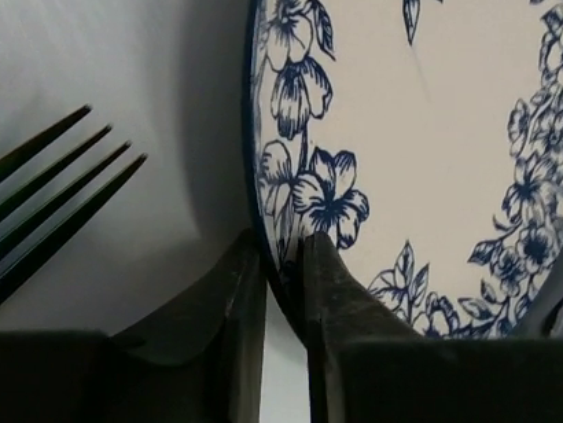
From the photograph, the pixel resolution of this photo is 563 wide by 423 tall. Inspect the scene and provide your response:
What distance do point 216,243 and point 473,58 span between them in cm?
12.1

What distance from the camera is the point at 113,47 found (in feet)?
0.379

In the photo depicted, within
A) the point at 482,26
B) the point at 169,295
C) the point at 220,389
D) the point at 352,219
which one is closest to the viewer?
the point at 220,389

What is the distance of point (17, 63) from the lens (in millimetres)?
104

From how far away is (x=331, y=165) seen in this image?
15.5 centimetres

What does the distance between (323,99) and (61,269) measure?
0.079 metres

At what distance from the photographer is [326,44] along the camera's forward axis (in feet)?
0.477

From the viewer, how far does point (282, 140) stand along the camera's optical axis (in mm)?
139

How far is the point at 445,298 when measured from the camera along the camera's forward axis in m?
0.208

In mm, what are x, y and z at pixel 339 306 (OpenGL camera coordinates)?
(10, -16, -92)

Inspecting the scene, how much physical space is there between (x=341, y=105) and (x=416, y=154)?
0.141ft

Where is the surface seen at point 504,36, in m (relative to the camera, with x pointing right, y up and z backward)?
(0.088, 0.069, -0.203)

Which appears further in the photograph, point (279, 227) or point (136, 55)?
point (279, 227)

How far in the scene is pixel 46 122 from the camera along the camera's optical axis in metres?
0.110

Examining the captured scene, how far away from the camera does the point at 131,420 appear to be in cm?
5.0

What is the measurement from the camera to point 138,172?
0.411 ft

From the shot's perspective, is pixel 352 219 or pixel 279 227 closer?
pixel 279 227

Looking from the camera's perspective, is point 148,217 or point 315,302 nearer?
point 315,302

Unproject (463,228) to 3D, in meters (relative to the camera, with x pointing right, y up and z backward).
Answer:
(0.072, -0.007, -0.209)

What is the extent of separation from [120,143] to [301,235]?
0.055 m

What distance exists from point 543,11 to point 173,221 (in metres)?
0.179

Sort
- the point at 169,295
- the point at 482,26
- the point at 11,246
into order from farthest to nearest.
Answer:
the point at 482,26 → the point at 169,295 → the point at 11,246

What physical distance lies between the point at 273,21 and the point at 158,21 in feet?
0.090
